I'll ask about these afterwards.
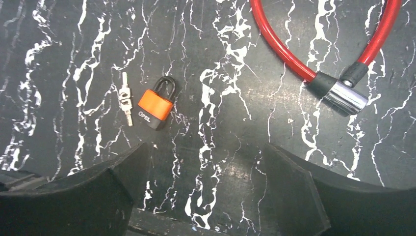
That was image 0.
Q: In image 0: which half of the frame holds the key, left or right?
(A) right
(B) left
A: B
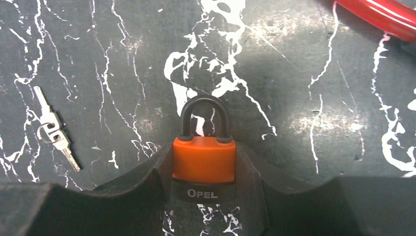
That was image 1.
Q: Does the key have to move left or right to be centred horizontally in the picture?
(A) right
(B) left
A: A
